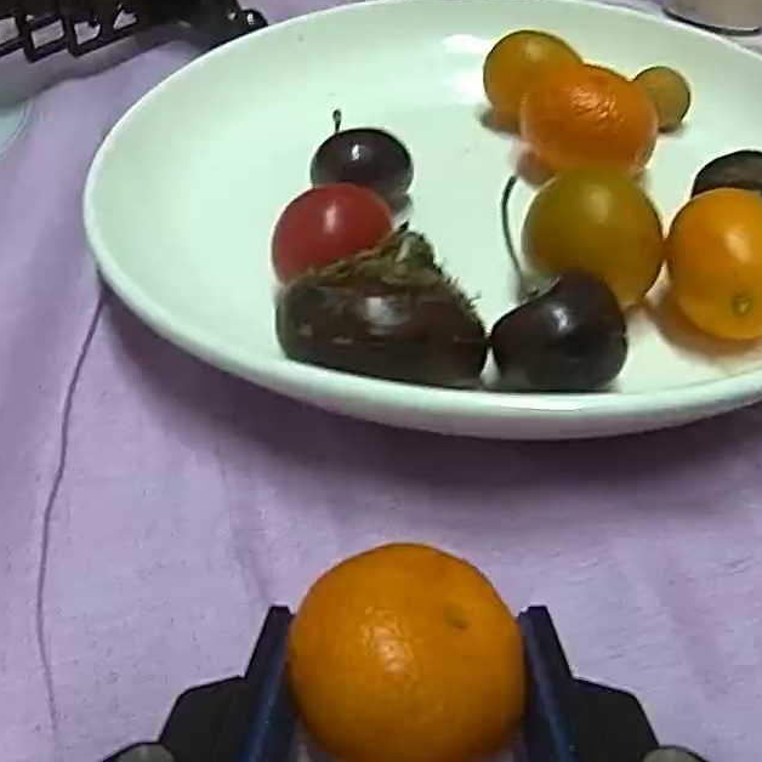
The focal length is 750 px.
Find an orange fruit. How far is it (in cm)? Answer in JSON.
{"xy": [405, 664], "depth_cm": 9.8}
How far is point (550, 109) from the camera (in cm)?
21.2
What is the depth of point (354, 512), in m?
0.158
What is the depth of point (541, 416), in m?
0.129
